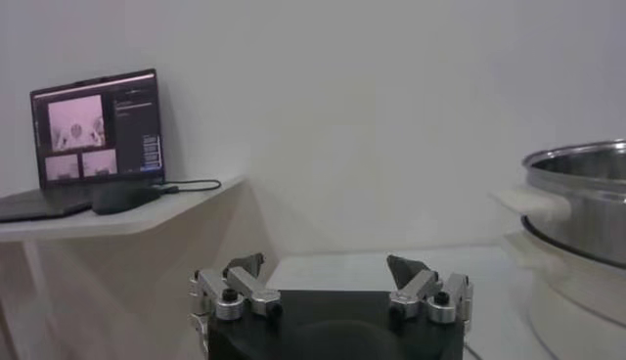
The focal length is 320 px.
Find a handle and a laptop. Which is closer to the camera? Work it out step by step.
Handle: at (533, 202), depth ≈ 30.3 cm
Laptop: at (96, 116), depth ≈ 73.2 cm
Depths: 30.3 < 73.2
Closer: handle
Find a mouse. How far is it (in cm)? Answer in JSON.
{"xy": [120, 197], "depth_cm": 47.2}
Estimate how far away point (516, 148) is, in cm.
63.5
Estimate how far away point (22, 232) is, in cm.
43.5
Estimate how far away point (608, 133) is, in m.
0.59
